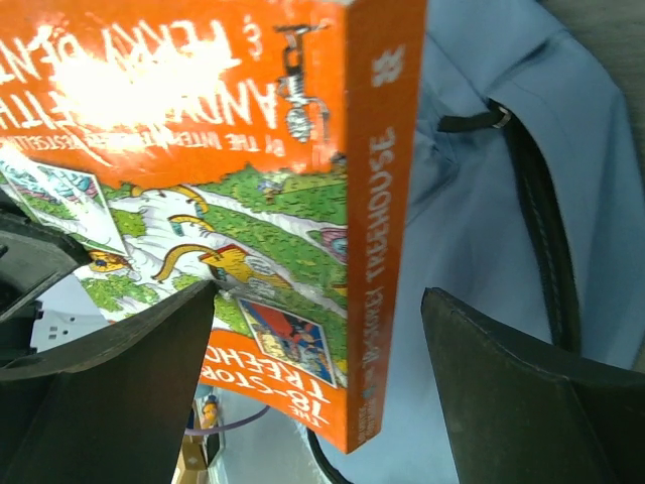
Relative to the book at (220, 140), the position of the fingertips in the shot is lower.
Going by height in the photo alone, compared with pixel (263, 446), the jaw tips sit higher.
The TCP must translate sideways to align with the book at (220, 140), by 0.022 m to the left.
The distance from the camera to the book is 0.093 m.
